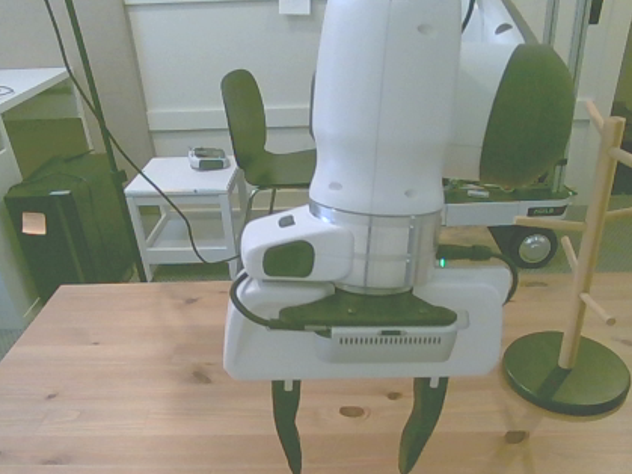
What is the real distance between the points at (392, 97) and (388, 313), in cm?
14.5
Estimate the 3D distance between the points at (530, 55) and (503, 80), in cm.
2.9
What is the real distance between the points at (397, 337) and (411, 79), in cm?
17.1
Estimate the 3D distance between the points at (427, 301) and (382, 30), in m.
0.173
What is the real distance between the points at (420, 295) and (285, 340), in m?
0.097
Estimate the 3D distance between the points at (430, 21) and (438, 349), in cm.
21.1
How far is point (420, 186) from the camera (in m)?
0.350
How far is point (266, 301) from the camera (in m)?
0.388
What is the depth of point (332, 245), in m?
0.357
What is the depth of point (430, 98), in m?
0.325
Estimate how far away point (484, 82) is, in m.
0.388
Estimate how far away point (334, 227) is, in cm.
35.6
